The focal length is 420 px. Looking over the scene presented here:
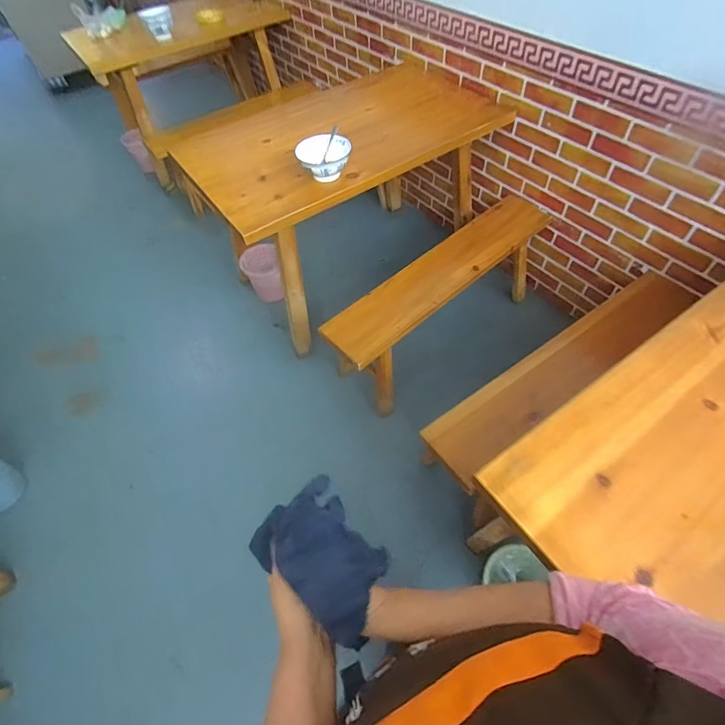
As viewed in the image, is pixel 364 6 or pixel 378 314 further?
pixel 364 6

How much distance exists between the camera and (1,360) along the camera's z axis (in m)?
1.866

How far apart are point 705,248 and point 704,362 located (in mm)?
665

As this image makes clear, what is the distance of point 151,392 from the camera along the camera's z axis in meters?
1.926

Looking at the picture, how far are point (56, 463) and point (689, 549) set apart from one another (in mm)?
1953

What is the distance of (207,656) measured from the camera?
1327 mm

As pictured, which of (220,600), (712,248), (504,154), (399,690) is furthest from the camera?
(504,154)

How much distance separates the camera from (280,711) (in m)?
0.373

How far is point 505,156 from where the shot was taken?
67.27 inches

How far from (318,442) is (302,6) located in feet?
7.430

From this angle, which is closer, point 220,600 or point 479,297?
point 220,600

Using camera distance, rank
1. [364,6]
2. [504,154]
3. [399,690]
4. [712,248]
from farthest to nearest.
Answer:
[364,6]
[504,154]
[712,248]
[399,690]

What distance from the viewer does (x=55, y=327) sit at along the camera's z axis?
2037 millimetres

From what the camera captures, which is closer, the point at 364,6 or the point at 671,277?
the point at 671,277

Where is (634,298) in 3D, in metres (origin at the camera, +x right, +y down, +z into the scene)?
(0.944, -0.222, 1.450)

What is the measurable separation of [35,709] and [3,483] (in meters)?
0.698

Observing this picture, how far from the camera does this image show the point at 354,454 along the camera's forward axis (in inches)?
76.32

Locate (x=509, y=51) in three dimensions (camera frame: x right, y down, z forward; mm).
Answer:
(516, -1094, 1471)

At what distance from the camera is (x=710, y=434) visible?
2.627ft

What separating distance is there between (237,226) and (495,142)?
3.663 ft

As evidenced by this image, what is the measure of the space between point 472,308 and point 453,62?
1041 millimetres

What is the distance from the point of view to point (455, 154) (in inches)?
66.02

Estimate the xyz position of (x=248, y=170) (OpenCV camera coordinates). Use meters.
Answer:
(-0.466, -0.787, 1.715)
